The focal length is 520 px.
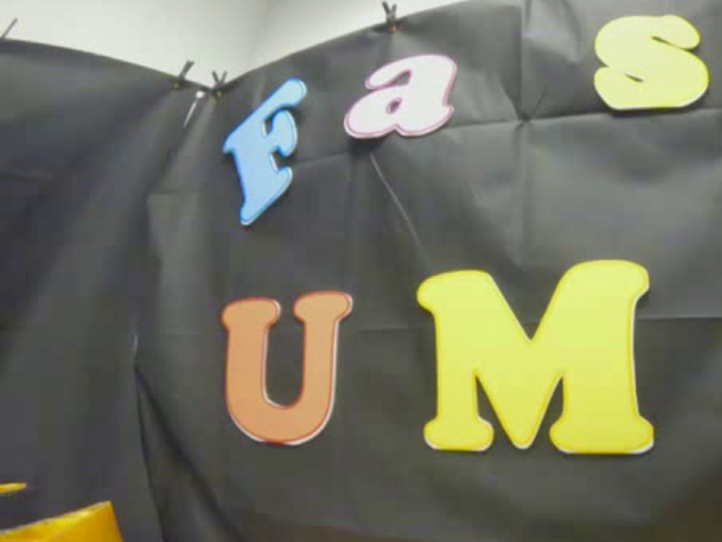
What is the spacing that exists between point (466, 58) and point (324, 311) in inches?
26.23

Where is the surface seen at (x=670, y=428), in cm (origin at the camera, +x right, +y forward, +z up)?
(41.5, 56.8, -23.9)

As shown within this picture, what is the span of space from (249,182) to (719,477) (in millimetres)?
1153

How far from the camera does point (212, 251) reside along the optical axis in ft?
3.78

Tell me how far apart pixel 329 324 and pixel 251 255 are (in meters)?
0.29

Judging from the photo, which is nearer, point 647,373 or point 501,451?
point 647,373

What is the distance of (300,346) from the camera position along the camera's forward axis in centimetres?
92.8

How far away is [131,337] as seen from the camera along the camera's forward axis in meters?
1.08

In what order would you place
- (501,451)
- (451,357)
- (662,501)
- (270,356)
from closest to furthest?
(662,501), (501,451), (451,357), (270,356)

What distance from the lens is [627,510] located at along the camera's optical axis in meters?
0.57

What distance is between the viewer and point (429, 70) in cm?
105.8

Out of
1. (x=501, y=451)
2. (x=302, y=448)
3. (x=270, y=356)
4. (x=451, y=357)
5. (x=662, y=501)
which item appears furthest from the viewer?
(x=270, y=356)

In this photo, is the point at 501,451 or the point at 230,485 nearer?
the point at 501,451

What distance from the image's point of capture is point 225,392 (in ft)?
3.29

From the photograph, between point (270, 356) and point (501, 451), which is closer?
point (501, 451)

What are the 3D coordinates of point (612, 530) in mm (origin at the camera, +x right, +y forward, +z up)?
(338, 571, -420)

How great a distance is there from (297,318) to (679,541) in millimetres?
780

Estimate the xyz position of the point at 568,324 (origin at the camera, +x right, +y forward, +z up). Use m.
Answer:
(0.297, 0.687, -0.085)

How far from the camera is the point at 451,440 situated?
2.384ft

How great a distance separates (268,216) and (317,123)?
0.871 ft

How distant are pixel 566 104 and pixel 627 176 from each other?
21.7 cm

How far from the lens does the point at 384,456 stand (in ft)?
2.56

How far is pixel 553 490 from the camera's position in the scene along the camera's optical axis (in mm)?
628
